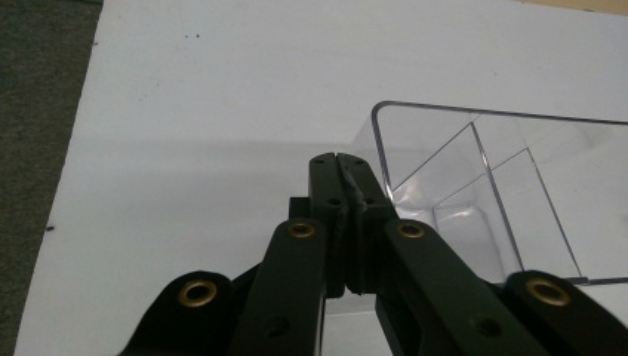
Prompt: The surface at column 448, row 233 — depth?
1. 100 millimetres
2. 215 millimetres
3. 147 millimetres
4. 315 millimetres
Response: 2.

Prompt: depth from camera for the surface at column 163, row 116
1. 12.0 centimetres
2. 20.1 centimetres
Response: 2.

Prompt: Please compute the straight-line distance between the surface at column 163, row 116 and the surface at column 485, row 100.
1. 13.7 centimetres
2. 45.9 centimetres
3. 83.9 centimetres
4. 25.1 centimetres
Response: 4.

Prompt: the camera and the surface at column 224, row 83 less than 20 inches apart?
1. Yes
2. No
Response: 1.

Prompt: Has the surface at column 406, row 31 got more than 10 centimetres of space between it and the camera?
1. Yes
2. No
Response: 1.

